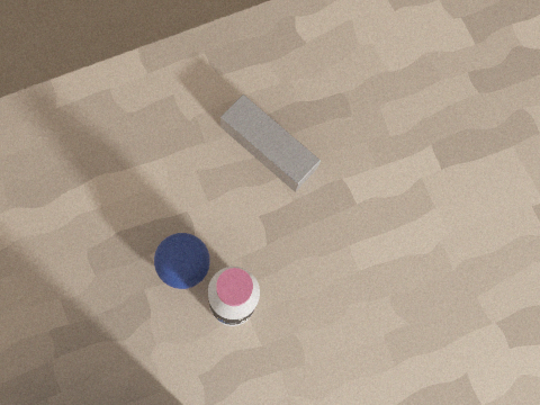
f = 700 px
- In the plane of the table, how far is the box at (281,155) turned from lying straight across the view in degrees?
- 42 degrees
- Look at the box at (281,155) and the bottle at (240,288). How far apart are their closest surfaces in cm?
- 10.7 cm
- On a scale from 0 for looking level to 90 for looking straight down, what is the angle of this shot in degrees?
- 75 degrees
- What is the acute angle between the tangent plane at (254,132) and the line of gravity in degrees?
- 90 degrees
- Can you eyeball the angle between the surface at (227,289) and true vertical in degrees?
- 90 degrees
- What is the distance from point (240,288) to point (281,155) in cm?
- 17.6 cm
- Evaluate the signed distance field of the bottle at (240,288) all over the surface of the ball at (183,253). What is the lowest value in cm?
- 1.2 cm
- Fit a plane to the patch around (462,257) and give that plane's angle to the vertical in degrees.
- 90 degrees
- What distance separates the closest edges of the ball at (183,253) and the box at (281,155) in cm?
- 10.5 cm
